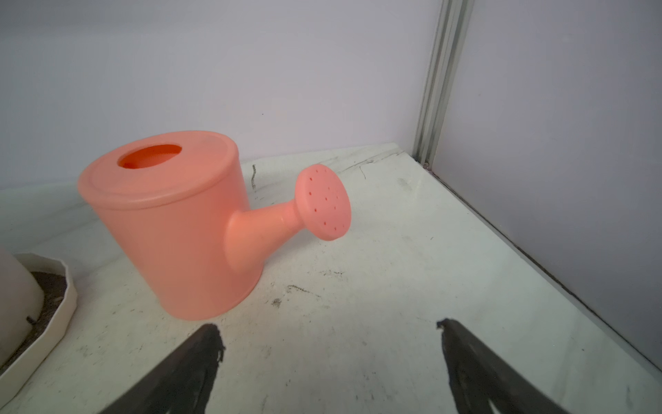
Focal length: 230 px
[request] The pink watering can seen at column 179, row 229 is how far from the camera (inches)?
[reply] 5.5in.
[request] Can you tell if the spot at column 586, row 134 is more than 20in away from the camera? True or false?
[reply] False.
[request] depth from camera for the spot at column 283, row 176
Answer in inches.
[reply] 14.4in.
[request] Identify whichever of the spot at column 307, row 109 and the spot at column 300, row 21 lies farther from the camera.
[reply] The spot at column 307, row 109.
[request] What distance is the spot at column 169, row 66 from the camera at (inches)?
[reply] 12.3in.
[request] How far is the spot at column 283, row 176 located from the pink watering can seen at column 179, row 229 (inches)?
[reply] 9.2in.
